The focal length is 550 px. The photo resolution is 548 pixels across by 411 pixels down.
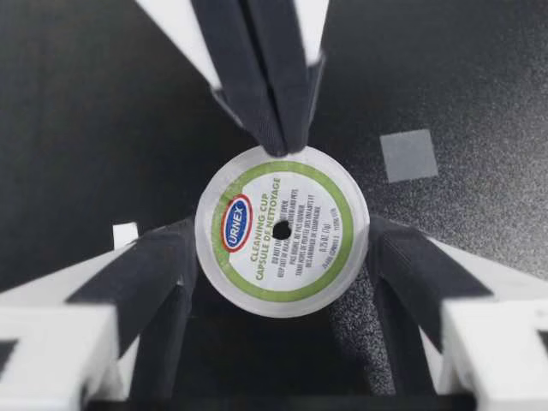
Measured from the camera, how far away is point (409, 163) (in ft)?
0.632

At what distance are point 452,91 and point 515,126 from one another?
2.6cm

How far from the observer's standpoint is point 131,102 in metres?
0.196

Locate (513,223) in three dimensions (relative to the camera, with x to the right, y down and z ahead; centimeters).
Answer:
(7.7, 0.7, 18.9)

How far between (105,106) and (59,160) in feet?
0.082

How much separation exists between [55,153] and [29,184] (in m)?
0.014

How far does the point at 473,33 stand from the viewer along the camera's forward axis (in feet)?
0.652

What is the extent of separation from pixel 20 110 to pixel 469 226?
165 mm

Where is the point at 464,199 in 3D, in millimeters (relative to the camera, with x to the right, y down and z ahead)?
(61, -1, 191)

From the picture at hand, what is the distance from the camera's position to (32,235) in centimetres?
18.8

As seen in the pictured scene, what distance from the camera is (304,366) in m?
0.182

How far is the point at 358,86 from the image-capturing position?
197 millimetres

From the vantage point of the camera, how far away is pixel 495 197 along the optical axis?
19.1 cm

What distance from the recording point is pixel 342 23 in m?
0.201

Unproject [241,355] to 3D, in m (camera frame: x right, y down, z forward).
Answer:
(-0.016, 0.051, 0.183)

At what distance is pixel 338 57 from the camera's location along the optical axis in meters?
0.199

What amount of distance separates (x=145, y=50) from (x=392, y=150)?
0.318 feet

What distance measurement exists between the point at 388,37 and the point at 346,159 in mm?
48
